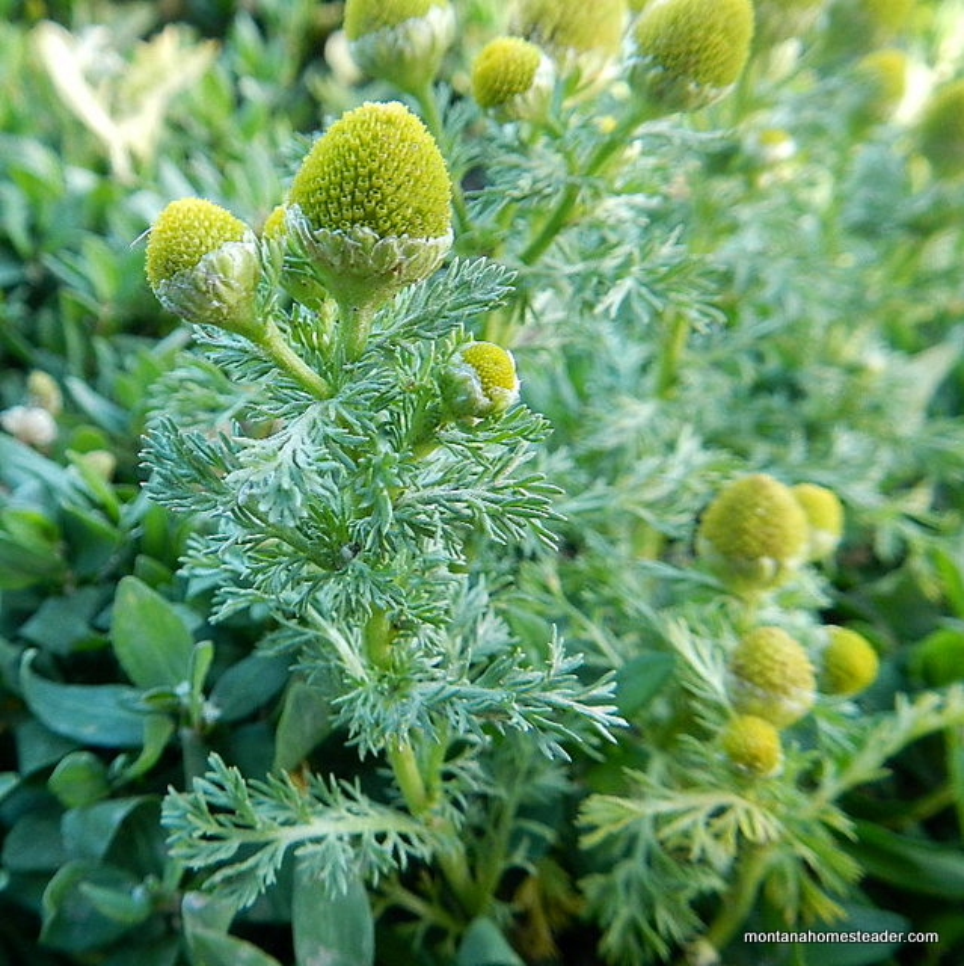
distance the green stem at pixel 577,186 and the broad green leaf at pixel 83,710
47 millimetres
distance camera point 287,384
76 millimetres
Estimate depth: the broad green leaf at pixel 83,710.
97 millimetres
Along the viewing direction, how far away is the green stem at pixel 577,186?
90 millimetres
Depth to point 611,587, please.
105 millimetres
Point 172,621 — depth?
95 millimetres
